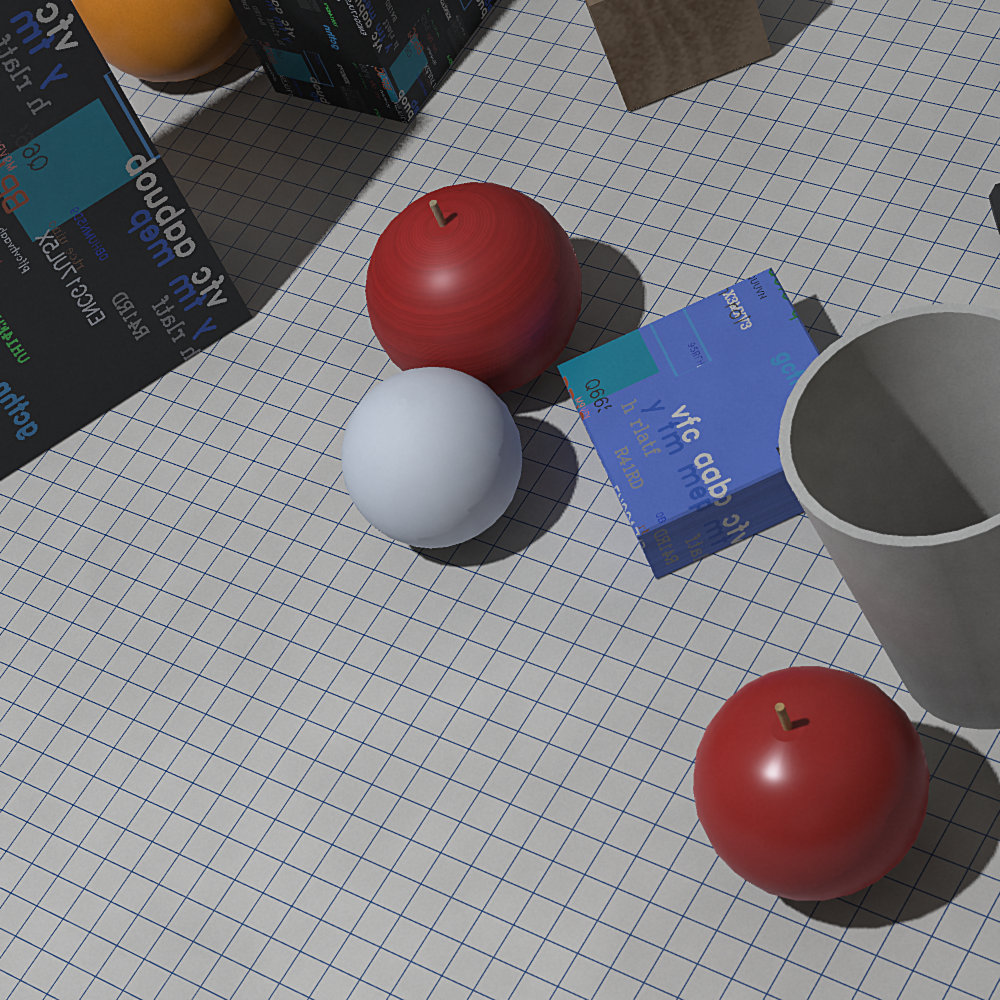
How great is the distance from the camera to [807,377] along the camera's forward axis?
70.9 cm

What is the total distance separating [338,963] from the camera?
77.4 cm

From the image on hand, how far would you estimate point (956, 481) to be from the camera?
0.756 metres

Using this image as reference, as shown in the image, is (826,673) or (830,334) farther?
(830,334)

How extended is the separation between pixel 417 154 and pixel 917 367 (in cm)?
29.4

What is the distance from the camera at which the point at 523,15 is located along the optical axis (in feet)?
3.255

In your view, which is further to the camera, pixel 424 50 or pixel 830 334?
pixel 424 50

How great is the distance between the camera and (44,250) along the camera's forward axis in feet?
2.878

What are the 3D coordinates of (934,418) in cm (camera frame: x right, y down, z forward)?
(12.0, -2.2, 73.8)

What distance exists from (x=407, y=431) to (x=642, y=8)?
0.192 metres

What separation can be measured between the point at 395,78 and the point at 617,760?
0.296 metres

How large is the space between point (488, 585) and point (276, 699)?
75 mm

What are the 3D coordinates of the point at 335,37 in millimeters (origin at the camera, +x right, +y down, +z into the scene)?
(-59, -165, 953)

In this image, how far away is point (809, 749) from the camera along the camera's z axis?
70.1cm

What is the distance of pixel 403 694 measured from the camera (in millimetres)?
824

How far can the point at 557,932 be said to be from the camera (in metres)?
0.758

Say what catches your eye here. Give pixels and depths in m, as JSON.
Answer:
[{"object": "box", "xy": [697, 419], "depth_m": 0.822}]
